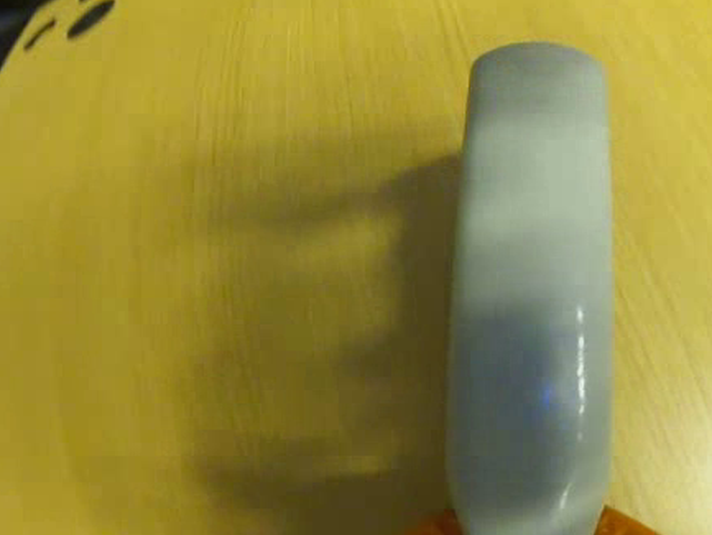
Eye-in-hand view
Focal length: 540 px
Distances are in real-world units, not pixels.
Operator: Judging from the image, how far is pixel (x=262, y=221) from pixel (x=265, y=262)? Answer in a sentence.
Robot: Taking depth into account, pixel (x=262, y=221) and pixel (x=265, y=262) are 2.3 cm apart.
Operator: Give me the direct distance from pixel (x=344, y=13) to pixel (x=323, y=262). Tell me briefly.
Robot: Straight-line distance, pixel (x=344, y=13) to pixel (x=323, y=262): 17.3 cm.
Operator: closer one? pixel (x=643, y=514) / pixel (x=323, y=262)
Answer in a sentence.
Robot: Between pixel (x=643, y=514) and pixel (x=323, y=262), the one closer to the camera is pixel (x=643, y=514).
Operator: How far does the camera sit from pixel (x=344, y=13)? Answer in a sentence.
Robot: In this image, the depth of pixel (x=344, y=13) is roughly 27.8 cm.
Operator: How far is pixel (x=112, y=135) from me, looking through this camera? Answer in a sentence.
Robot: The range from the camera to pixel (x=112, y=135) is 30.7 cm.
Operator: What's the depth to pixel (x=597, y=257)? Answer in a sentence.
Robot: The depth of pixel (x=597, y=257) is 9.9 cm.
